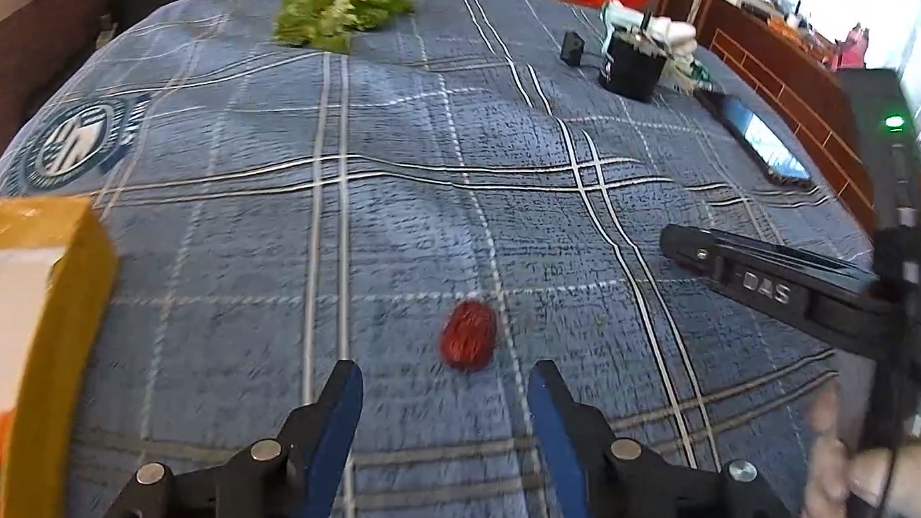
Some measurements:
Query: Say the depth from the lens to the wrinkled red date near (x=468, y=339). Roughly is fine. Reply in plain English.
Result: Looking through the camera, the wrinkled red date near (x=468, y=339) is about 15 centimetres away.
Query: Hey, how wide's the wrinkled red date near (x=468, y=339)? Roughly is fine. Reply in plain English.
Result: Edge to edge, the wrinkled red date near (x=468, y=339) spans 2 centimetres.
